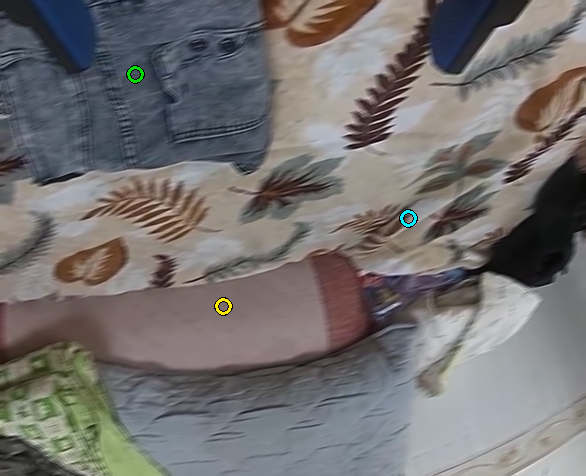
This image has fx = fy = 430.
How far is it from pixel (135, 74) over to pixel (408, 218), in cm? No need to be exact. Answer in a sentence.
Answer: They're about 51 centimeters apart.
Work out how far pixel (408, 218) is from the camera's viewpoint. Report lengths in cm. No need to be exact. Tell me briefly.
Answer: Roughly 69 centimeters from the viewpoint.
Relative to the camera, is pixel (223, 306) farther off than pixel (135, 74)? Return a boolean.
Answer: True
